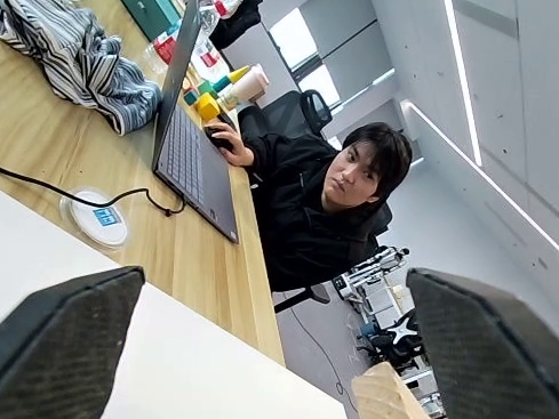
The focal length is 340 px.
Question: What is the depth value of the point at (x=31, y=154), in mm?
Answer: About 384 mm from the camera.

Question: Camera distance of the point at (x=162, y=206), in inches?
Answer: I'd say 22.3 in.

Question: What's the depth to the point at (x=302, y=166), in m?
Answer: The point at (x=302, y=166) sits about 1.117 m away.

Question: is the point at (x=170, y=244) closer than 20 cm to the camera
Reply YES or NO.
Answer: NO.

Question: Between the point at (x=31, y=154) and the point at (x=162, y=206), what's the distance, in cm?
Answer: About 20.8 cm, straight-line.

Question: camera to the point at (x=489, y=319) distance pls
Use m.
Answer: Looks like 0.061 m.

